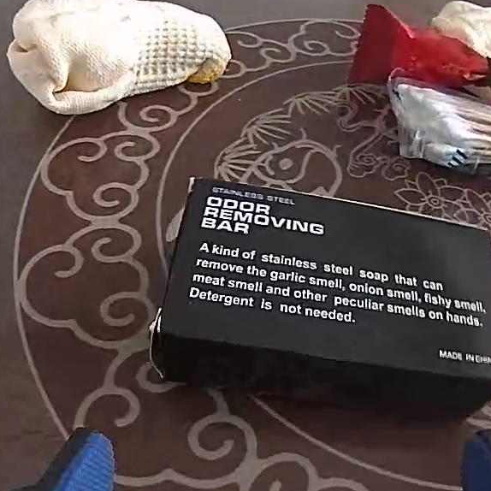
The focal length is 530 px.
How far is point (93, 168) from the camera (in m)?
0.205
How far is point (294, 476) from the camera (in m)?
0.152
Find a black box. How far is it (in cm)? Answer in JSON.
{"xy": [334, 294], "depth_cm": 14.7}
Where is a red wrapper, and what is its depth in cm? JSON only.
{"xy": [467, 68], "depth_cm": 23.7}
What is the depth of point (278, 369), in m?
0.145
